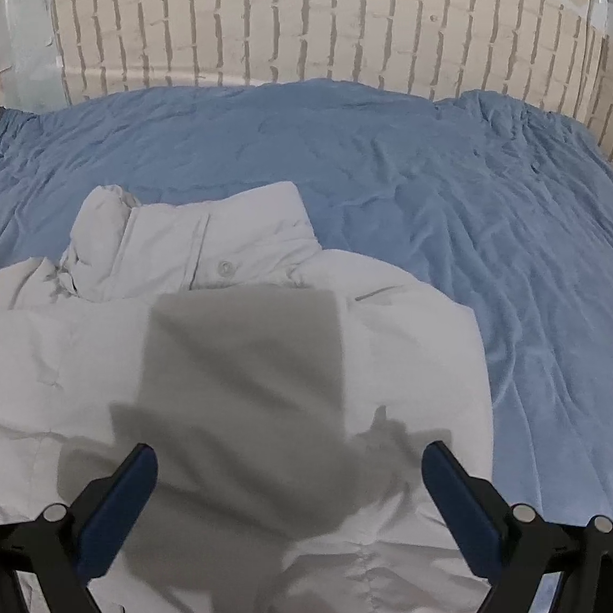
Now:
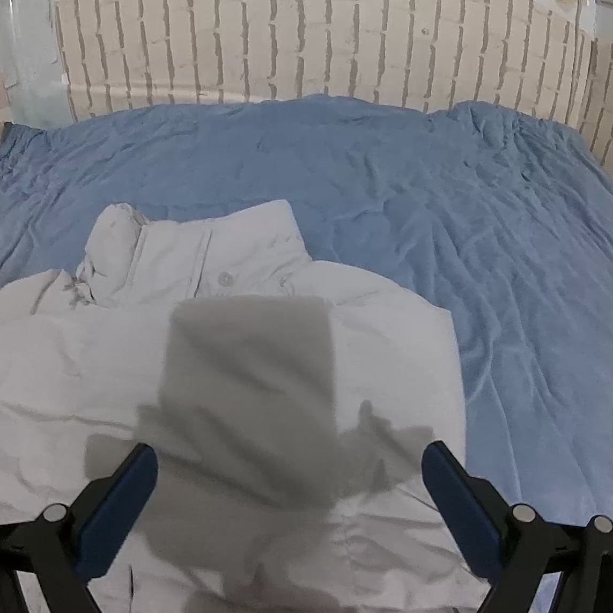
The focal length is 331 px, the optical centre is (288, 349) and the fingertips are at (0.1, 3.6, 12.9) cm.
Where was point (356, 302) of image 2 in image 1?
[377, 298]
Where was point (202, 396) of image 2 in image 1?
[197, 409]
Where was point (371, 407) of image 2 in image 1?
[387, 415]
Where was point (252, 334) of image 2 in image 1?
[255, 333]
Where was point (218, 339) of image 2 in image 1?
[216, 339]
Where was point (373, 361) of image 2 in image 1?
[395, 366]
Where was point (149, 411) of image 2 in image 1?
[137, 426]
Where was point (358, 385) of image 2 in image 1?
[372, 390]
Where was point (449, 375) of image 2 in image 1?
[474, 379]
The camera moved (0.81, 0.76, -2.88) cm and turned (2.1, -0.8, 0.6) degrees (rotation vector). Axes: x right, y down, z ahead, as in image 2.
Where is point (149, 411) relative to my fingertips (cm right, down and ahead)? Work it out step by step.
Same point in image 1: (137, 426)
Lens distortion: too large to triangulate
Depth by eye: about 15.3 cm
Right of the camera: about -6.9 cm
Down from the camera: about 3.1 cm
From the fingertips = (right, down, depth) - fingertips = (-6.9, 3.1, 15.3) - (0.1, 3.6, 12.9) = (-7.0, -0.5, 2.4) cm
Between the fingers? no
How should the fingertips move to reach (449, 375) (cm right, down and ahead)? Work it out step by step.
Same point in image 1: (474, 379)
Lens distortion: too large to triangulate
Depth by eye: about 19.2 cm
Right of the camera: about 10.2 cm
Down from the camera: about 1.6 cm
From the fingertips = (right, down, depth) - fingertips = (10.2, 1.6, 19.2) - (0.1, 3.6, 12.9) = (10.1, -2.0, 6.3) cm
Between the fingers? no
